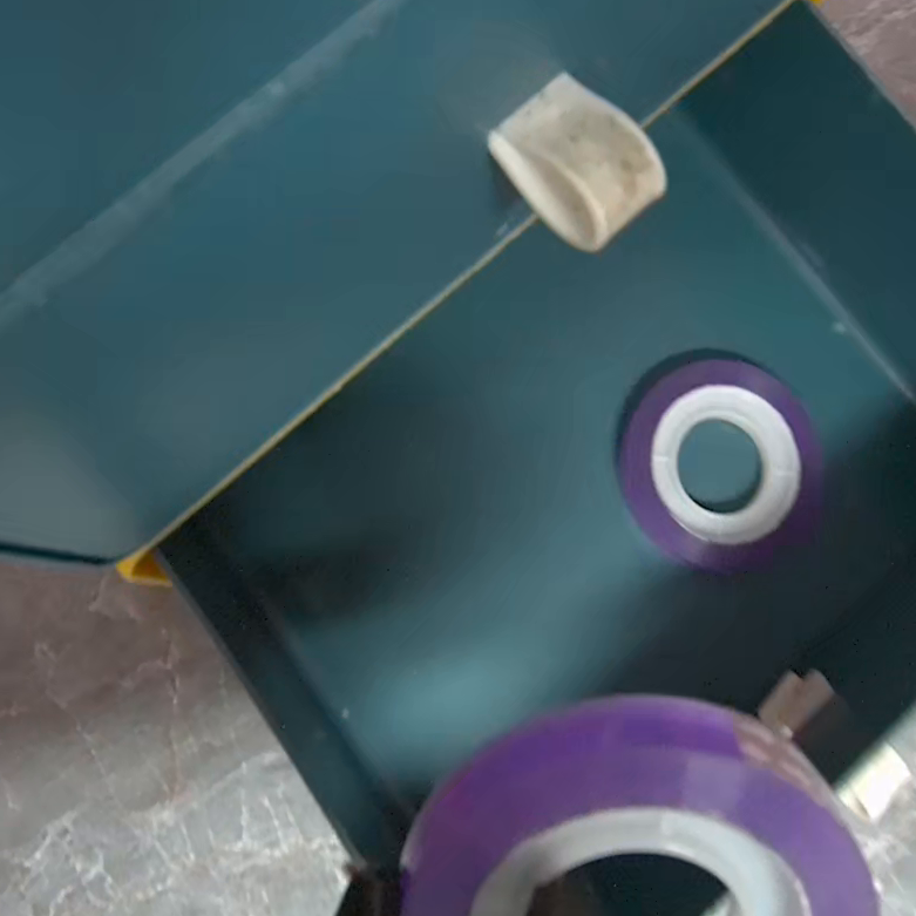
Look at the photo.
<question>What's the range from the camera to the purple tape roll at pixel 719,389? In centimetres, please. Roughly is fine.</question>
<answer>22 centimetres from the camera.</answer>
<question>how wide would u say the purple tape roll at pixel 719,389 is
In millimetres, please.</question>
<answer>About 56 millimetres across.</answer>
